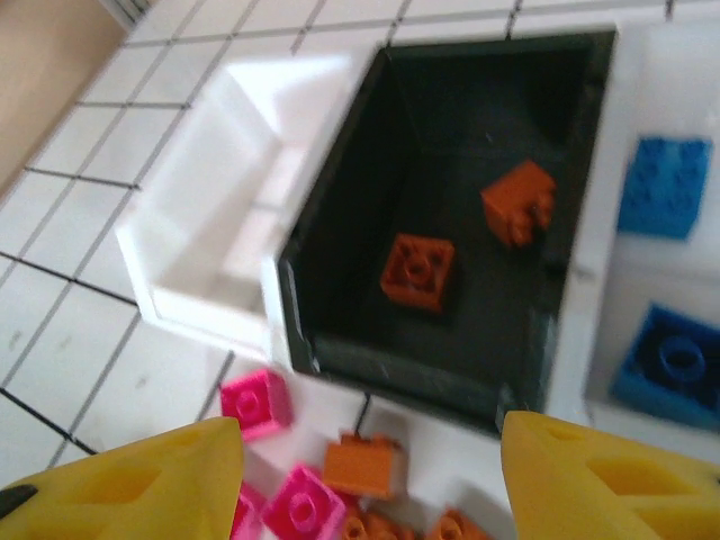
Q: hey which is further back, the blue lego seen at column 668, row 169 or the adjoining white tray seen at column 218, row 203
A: The adjoining white tray.
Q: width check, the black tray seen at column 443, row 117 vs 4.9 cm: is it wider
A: Yes.
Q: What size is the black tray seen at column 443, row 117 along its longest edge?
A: 17.9 cm.
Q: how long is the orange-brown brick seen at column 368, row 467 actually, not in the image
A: 3.9 cm.
